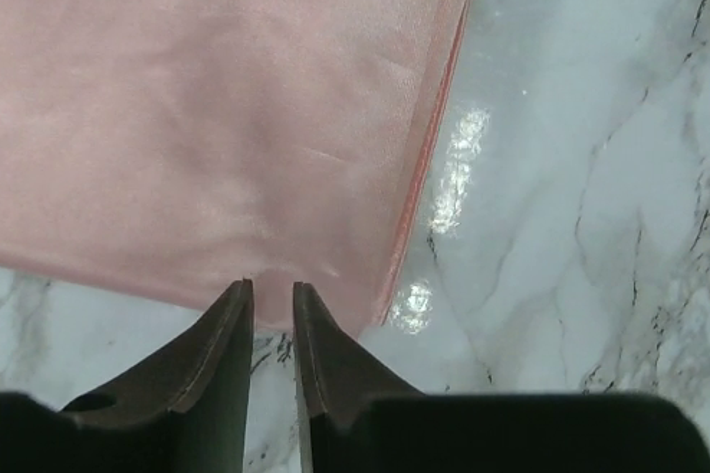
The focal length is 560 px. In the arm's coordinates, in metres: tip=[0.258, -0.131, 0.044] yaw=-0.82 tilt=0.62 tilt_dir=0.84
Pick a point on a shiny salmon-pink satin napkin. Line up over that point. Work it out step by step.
Shiny salmon-pink satin napkin: pixel (150, 84)
Spot straight below the gripper: (279, 256)
Gap right in the image: about -0.038 m
Gap up in the image: about 0.053 m
Image right, in the arm's axes = (cos(yaw), sin(yaw)) = (cos(-0.82), sin(-0.82)) = (0.682, -0.731)
Image up, in the arm's axes = (-sin(yaw), cos(yaw)) = (0.731, 0.682)
Move = gap right * image right + gap up * image up = -0.038 * (0.682, -0.731) + 0.053 * (0.731, 0.682) = (0.013, 0.064) m
Goal = tip + move = (0.258, -0.131) + (0.013, 0.064) = (0.271, -0.067) m
Distance to move = sqrt(0.013^2 + 0.064^2) = 0.065 m
Lined up before moving (within 0.02 m)? 0.065 >= 0.02, so no
